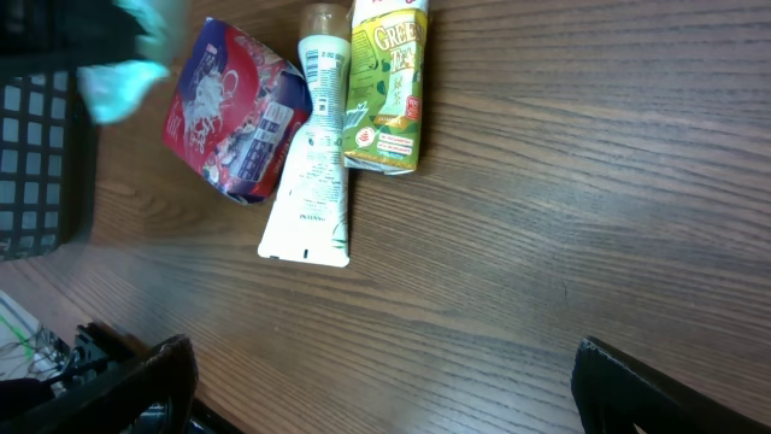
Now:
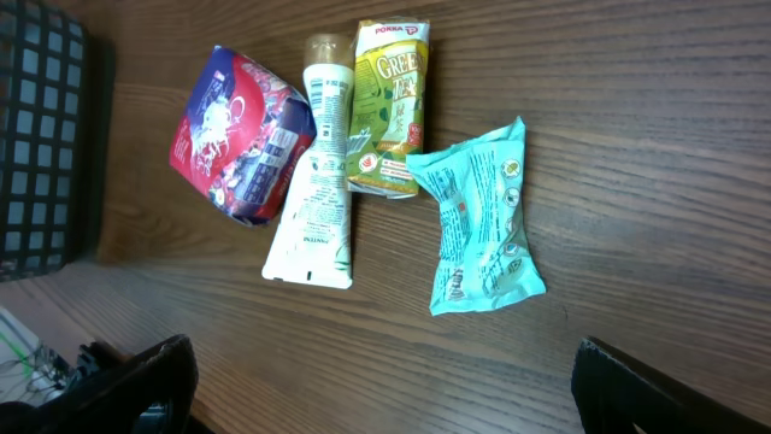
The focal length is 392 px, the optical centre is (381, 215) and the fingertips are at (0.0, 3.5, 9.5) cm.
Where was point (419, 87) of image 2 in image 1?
[418, 58]
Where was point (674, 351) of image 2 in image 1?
[673, 326]
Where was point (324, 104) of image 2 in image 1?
[320, 77]
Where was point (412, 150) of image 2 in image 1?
[410, 123]
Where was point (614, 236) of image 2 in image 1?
[616, 212]
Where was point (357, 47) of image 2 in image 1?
[353, 17]
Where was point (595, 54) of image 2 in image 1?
[600, 24]
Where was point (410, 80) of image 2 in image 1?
[408, 51]
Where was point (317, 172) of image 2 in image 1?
[313, 148]
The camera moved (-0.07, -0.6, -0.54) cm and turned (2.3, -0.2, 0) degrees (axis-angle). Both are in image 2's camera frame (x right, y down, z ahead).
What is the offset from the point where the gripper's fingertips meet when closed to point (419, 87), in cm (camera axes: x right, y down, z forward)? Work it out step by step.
Same point in image 1: (418, 58)
Lens distortion: small
Without the rotation = (418, 58) rotated by (-2.3, 0.2, 0) degrees = (419, 76)
Shift in y = 76 - 87 = -11 px
Pixels from centre = 76 - 215 = -139 px
Depth = (focal length * move down - pixels from centre * move ahead) / shift = (392 * (-0.6) - (-139) * (-0.54)) / (-11) = (-235.2 - 75.06) / (-11) = -310.26 / (-11) = 28.2 cm
Right of the camera = (x - centre x) * depth / focal length = (419 - 381) * 28.2 / 392 = 2.7 cm
Down from the camera = (y - centre y) * depth / focal length = (87 - 215) * 28.2 / 392 = -9.2 cm
From the fingertips = (right, down, depth) - fingertips = (2.7, -9.2, 28.2) - (0.0, 3.5, 9.5) = (2.7, -12.7, 18.7) cm
Would closing now pinch that exact spot? no
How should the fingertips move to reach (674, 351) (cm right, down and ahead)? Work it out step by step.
Same point in image 1: (673, 326)
Lens distortion: small
Without the rotation = (673, 326) rotated by (-2.3, 0.2, 0) degrees = (679, 344)
Shift in y = 344 - 351 = -7 px, too small to triangulate
Depth by eye: about 23.6 cm
Right of the camera: about 17.8 cm
Down from the camera: about 8.3 cm
From the fingertips = (right, down, depth) - fingertips = (17.8, 8.3, 23.6) - (0.0, 3.5, 9.5) = (17.8, 4.8, 14.1) cm
Would closing now pinch that exact spot? no
